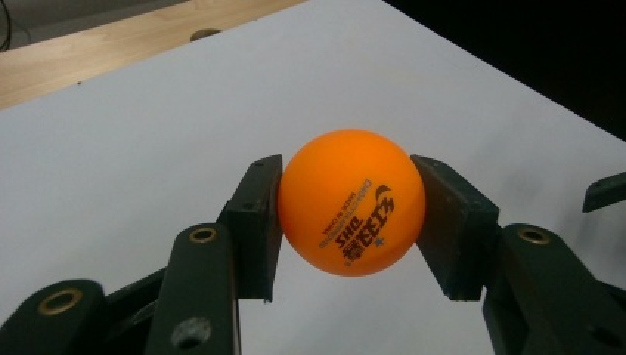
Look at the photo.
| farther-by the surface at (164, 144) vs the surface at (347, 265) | 168 mm. |
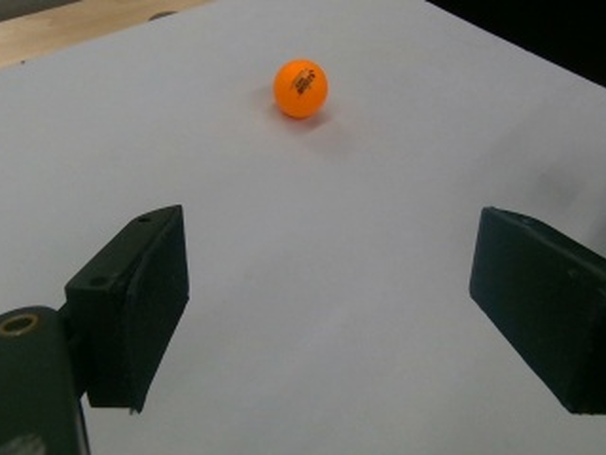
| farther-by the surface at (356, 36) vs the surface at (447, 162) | 90 mm. |
